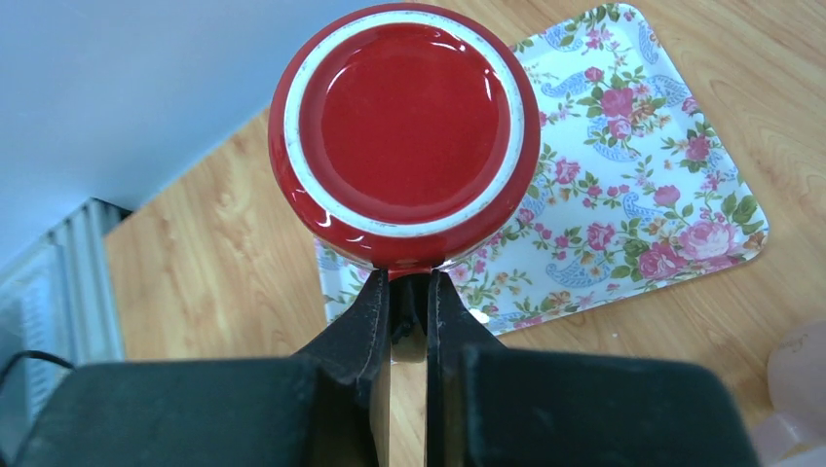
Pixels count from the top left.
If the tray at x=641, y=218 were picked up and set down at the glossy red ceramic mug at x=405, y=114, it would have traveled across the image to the left.
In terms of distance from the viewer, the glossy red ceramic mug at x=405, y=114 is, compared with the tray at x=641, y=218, closer.
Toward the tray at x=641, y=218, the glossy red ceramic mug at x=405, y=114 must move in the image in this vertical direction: down.
